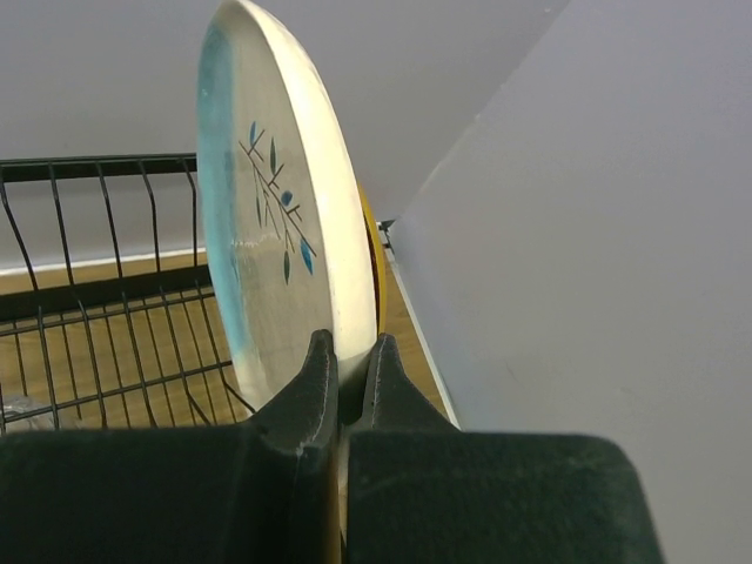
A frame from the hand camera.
### What's the forward offset of the cream plate at pixel column 288, row 255 from the fingertips along the tool axis?
5 cm

### Operator check: the cream plate at pixel column 288, row 255 left or right of TCP?
left

